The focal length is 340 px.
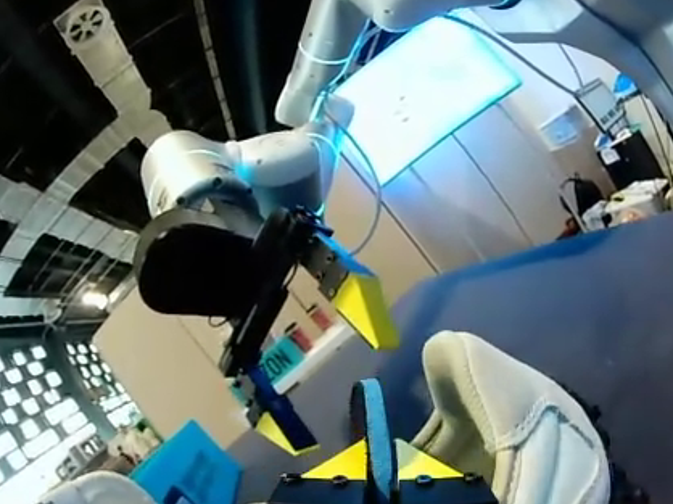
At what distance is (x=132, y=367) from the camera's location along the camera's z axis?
2.193 metres

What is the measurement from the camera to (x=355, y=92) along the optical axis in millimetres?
1873

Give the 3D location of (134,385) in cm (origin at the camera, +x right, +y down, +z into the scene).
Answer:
(-161.9, 93.8, 217.2)

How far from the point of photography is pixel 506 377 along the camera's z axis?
0.292ft

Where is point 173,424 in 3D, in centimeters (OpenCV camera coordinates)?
(-130.5, 123.2, 215.1)

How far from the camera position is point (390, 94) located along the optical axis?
1.802 m

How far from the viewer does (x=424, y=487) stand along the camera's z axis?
2.75 inches

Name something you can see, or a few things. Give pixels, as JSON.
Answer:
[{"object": "insole", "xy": [372, 409]}]

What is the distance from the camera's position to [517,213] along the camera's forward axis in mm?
2333

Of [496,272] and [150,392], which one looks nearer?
[496,272]

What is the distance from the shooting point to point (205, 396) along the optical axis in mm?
2194

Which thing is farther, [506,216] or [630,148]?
[506,216]

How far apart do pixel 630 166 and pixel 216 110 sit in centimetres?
640.0

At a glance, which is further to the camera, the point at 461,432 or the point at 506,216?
the point at 506,216

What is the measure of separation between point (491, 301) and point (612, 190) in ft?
8.272

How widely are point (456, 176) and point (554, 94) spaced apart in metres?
1.177

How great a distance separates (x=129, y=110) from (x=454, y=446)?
6.286 meters

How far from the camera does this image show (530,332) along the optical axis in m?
0.291
